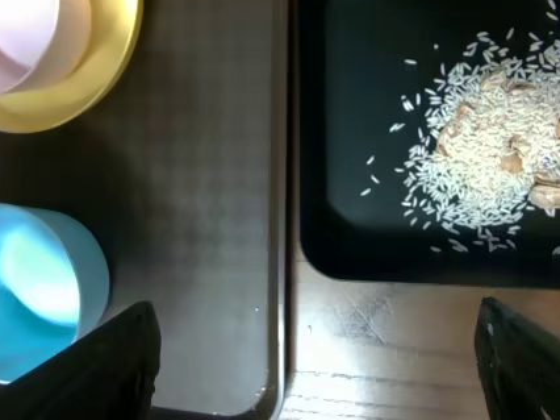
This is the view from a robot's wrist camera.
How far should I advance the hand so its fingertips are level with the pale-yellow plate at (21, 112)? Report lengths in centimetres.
about 23 centimetres
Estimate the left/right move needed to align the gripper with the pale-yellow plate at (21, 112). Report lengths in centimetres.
21 centimetres left
